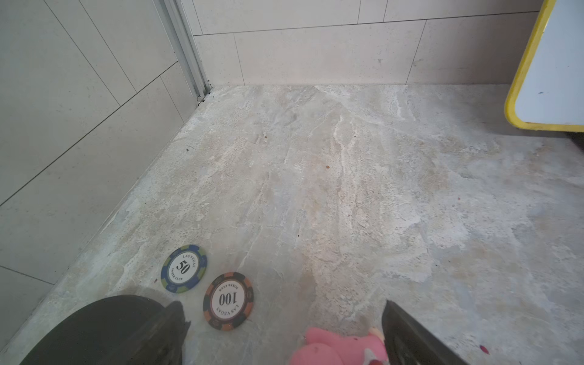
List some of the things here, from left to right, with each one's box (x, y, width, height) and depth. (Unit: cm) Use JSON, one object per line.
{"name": "black round object", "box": [21, 295, 143, 70], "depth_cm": 13.9}
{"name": "poker chip", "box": [161, 245, 46, 48], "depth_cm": 17.9}
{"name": "poker chip", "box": [203, 272, 51, 59], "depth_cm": 15.8}
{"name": "pink toy", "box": [289, 328, 99, 37], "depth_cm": 11.6}

